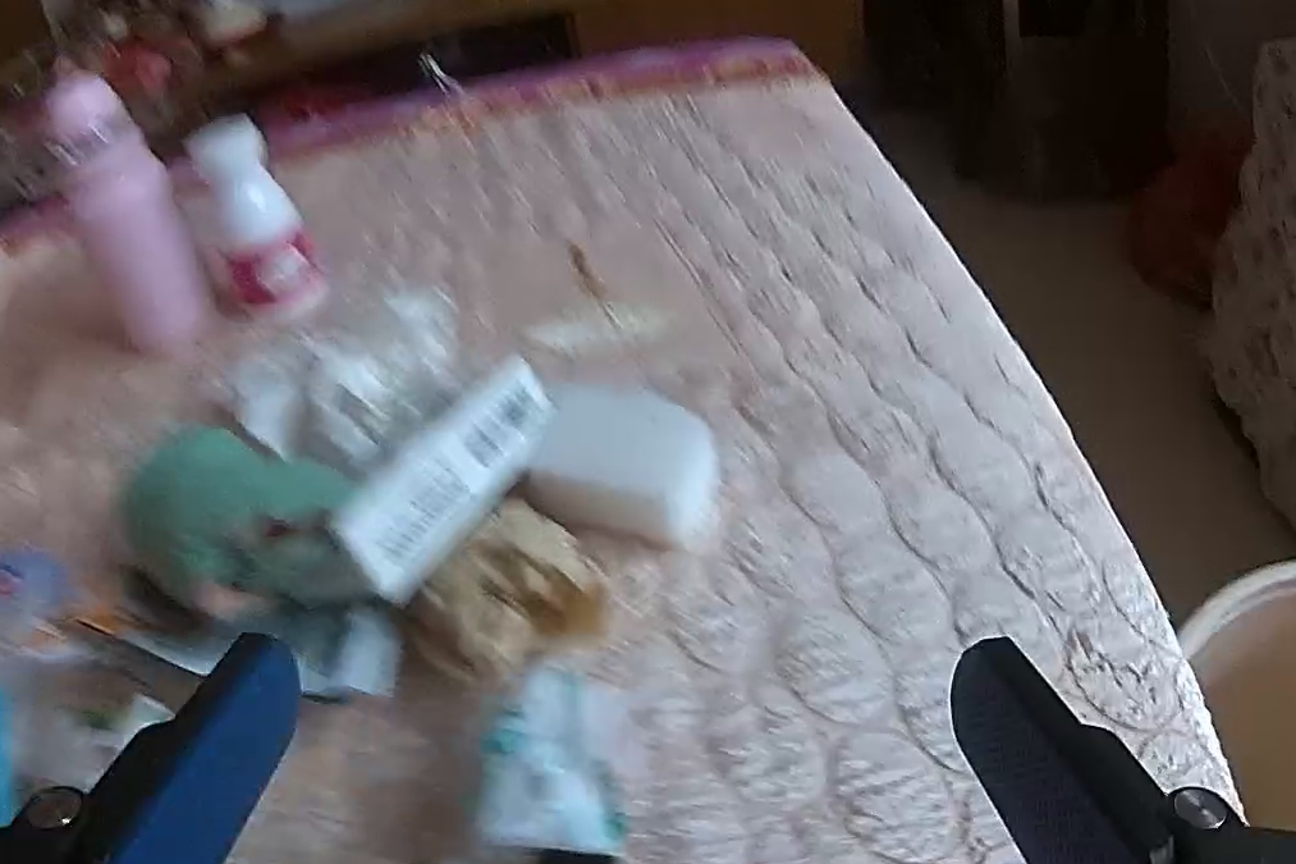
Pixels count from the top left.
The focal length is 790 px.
If an outpainting tool extended the scene outward past the teal sock at column 223, row 519, away from the white sponge, which border would grow, left or right?
(A) left (B) right
A
If the teal sock at column 223, row 519 were nudged slightly rightward in the image, would it get farther sideways from the white sponge?
(A) no (B) yes
A
